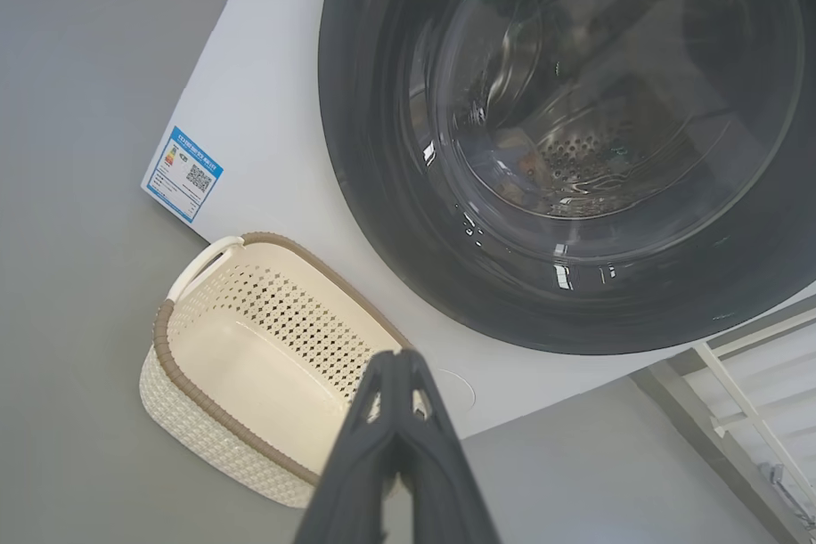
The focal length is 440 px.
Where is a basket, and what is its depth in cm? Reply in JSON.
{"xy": [272, 333], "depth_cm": 53.1}
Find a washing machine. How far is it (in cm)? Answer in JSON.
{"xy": [589, 159], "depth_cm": 41.7}
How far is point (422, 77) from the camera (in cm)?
38.8
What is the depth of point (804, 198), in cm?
33.8
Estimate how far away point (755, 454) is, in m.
1.294
